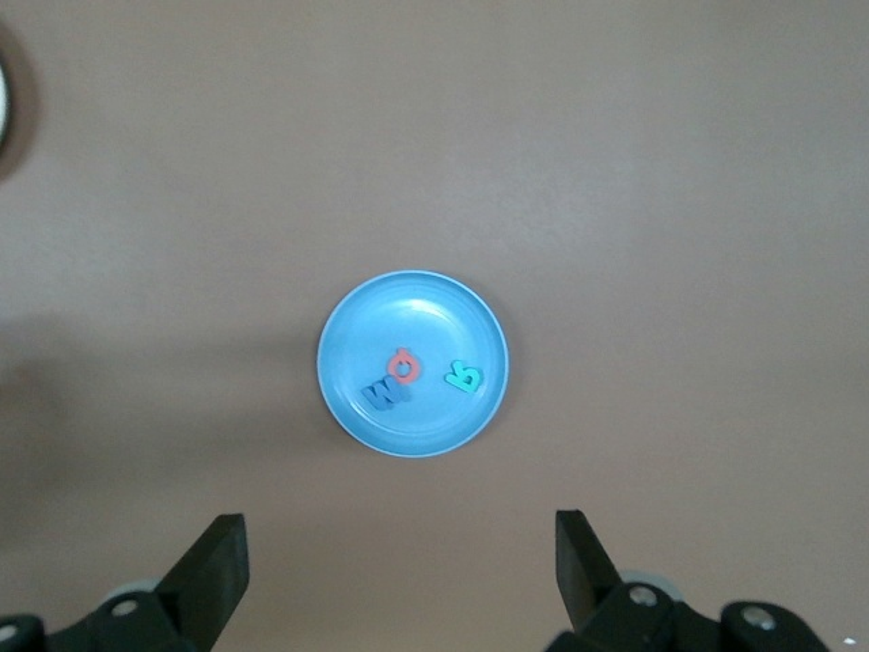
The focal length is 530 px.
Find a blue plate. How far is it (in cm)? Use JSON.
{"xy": [412, 356], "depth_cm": 56.1}
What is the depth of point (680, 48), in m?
0.532
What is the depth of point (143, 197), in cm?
54.5
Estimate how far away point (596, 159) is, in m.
0.544
